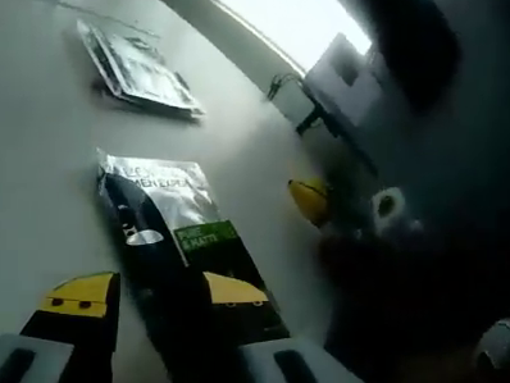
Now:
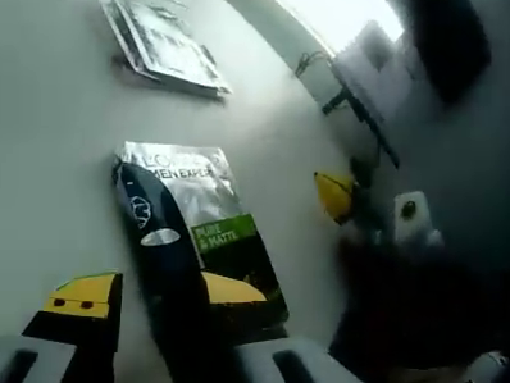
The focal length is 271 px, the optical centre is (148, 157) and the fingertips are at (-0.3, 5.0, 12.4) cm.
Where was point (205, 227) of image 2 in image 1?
[187, 230]
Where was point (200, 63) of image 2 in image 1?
[174, 88]
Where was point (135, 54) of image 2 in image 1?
[113, 80]
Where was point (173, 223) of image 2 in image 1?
[155, 226]
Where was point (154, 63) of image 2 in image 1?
[131, 88]
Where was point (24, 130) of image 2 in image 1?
[14, 145]
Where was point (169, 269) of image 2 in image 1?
[159, 269]
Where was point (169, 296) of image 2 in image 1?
[159, 292]
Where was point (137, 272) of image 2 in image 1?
[125, 271]
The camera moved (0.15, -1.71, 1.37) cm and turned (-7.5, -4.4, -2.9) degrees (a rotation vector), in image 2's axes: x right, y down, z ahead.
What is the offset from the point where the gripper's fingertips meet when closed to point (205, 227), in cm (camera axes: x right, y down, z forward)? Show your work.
Same point in image 1: (187, 230)
Lens distortion: small
Without the rotation = (187, 230) rotated by (7.5, 4.4, 2.9) degrees = (204, 196)
Disparity in y = 196 - 227 = -31 px
Pixels from centre = 196 - 157 = 39 px
Depth = (focal length × move down - pixels from centre × move ahead) / disparity = (271 × (-1.71) - 39 × 1.37) / (-31) = (-463.41 - 53.43) / (-31) = -516.84 / (-31) = 16.7 cm
Right of the camera ≈ 3.7 cm
Down from the camera ≈ 4.5 cm
Offset = (right, down, depth) - fingertips = (3.7, 4.5, 16.7) - (-0.3, 5.0, 12.4) = (4.0, -0.5, 4.3) cm
Is that point where the fingertips would close? no
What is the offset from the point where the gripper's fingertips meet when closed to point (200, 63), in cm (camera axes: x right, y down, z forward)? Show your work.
Same point in image 1: (174, 88)
Lens distortion: too large to triangulate
Estimated depth ≈ 31.0 cm
Right of the camera ≈ 6.4 cm
Down from the camera ≈ -11.3 cm
Offset = (right, down, depth) - fingertips = (6.4, -11.3, 31.0) - (-0.3, 5.0, 12.4) = (6.7, -16.3, 18.6) cm
Is that point where the fingertips would close? no
